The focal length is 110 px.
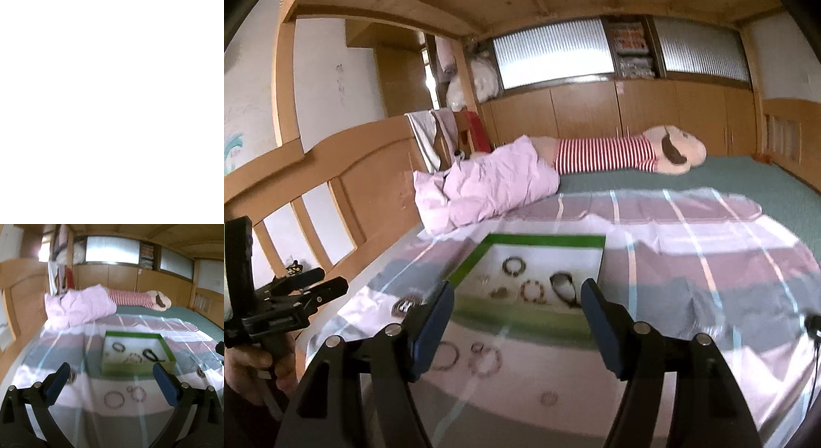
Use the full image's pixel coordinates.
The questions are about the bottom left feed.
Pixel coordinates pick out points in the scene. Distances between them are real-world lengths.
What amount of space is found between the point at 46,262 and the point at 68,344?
57.5 centimetres

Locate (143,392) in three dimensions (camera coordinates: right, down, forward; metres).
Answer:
(0.104, 0.186, 0.306)

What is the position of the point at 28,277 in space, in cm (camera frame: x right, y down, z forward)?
(-43.1, -29.7, 35.8)

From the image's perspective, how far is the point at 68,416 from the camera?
211mm

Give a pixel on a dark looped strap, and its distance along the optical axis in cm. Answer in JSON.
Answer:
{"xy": [147, 353], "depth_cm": 46.7}

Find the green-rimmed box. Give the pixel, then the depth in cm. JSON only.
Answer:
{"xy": [165, 346], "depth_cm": 43.4}

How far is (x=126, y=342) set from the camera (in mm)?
519

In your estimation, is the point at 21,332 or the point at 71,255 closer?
the point at 21,332

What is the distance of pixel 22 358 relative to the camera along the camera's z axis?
359mm

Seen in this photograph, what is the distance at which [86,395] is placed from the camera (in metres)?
0.276

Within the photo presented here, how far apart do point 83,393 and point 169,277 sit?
168.2 cm

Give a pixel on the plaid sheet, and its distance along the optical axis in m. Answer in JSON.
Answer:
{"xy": [56, 351], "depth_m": 0.441}

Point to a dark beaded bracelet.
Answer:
(118, 347)

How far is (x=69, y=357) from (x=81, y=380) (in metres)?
0.131

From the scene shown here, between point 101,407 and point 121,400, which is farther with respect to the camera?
point 121,400

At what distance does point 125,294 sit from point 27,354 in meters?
1.088

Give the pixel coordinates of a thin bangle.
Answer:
[114, 399]

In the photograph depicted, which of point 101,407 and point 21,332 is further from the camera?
point 21,332

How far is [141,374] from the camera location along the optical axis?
1.184ft

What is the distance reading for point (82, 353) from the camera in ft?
1.408

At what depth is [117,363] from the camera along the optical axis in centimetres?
32.7

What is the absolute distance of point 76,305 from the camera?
0.674 metres
